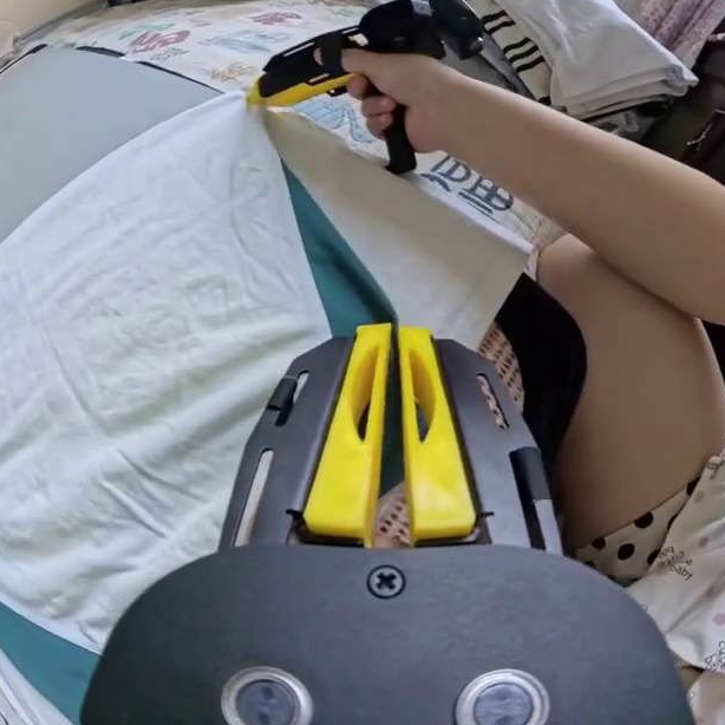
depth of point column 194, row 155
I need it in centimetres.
18.3
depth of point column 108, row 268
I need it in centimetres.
14.1
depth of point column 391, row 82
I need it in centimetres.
17.4
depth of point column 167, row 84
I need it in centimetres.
23.1
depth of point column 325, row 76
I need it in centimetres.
18.5
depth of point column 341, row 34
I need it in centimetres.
16.4
